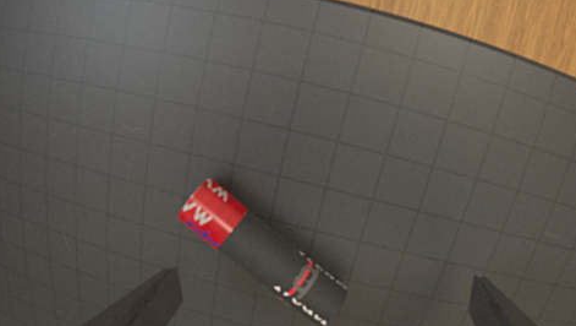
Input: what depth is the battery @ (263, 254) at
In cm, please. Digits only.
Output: 14.1
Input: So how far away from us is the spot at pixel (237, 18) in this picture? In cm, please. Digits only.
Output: 13.9
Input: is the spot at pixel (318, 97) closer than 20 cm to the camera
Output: Yes
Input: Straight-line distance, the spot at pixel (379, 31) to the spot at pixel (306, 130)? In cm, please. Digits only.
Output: 4.2
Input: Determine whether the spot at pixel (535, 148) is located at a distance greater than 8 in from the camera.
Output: No
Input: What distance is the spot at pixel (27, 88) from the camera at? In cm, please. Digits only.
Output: 15.9
